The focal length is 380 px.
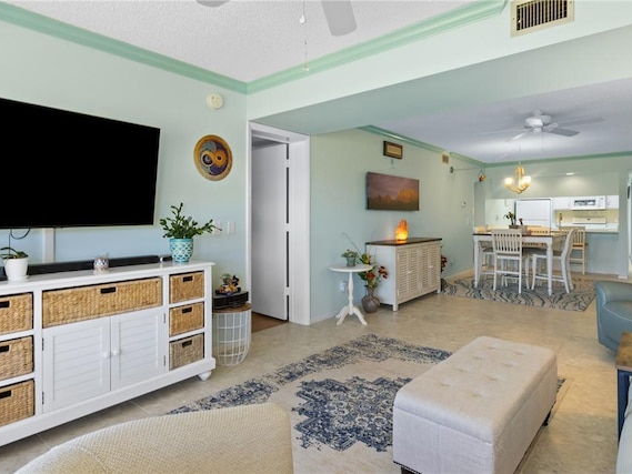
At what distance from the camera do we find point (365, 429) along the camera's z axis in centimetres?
218

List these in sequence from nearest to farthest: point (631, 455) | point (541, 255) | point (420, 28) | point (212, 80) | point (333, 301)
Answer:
point (631, 455) → point (420, 28) → point (212, 80) → point (333, 301) → point (541, 255)

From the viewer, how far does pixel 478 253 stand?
6576 mm

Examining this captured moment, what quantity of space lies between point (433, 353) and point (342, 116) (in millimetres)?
2269

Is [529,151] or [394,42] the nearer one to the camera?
[394,42]

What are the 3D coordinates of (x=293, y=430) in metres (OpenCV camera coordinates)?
(-0.12, 1.09, 2.18)

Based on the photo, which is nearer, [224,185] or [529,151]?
[224,185]

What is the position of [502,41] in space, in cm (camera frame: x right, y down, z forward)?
(108, -113, 220)

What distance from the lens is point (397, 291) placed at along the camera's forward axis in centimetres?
493

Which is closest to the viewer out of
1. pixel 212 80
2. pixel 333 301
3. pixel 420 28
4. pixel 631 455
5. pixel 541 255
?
pixel 631 455

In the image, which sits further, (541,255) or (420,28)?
(541,255)

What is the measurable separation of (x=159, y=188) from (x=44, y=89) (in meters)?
0.92

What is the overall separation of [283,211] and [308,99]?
5.34 feet

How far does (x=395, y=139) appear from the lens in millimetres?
5664

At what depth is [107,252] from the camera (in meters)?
2.73

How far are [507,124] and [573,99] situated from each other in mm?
1092

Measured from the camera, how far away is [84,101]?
2.62m

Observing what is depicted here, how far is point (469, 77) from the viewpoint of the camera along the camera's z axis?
2.52 metres

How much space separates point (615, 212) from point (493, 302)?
522cm

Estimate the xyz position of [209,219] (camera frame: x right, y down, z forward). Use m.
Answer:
(-0.92, -0.15, 3.36)

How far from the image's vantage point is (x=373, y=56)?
2.74 m

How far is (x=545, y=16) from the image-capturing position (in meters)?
2.05

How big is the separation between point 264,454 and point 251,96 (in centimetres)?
325
